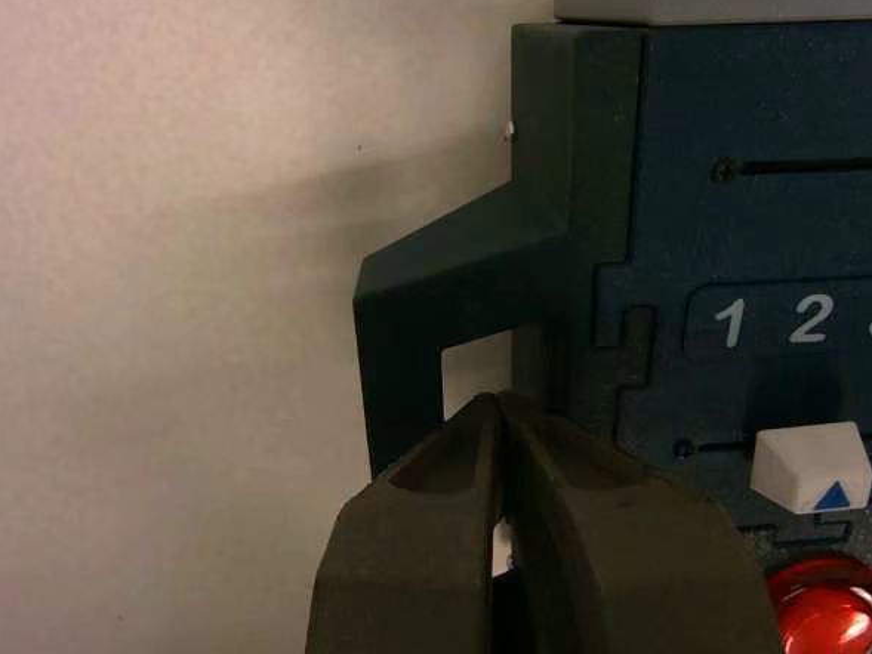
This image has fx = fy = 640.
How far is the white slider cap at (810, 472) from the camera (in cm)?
10.9
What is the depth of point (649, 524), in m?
0.078
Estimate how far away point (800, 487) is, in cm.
10.9
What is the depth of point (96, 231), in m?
0.158
